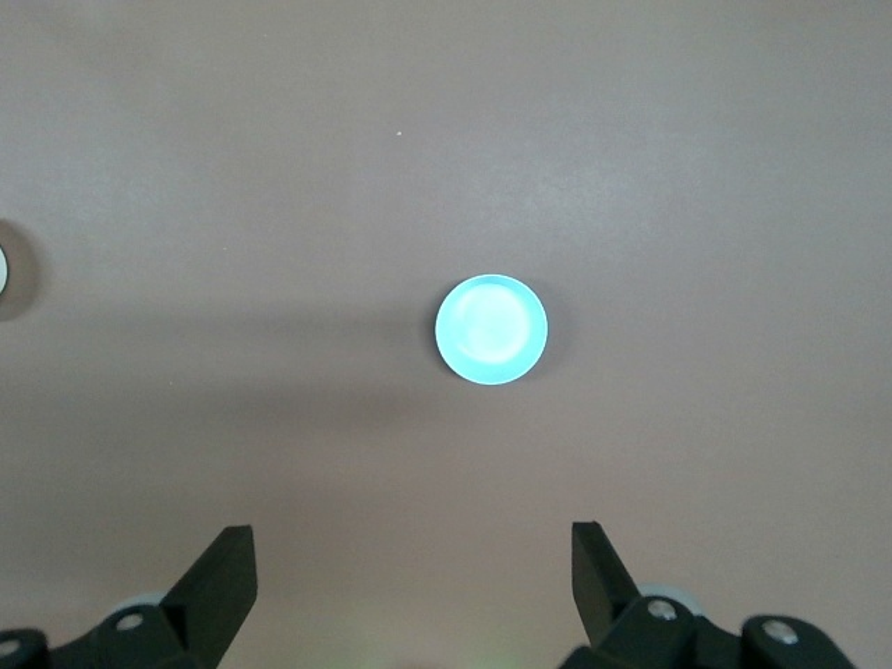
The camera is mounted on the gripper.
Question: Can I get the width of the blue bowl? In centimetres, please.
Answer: 12.6 centimeters

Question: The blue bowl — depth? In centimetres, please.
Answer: 62.2 centimeters

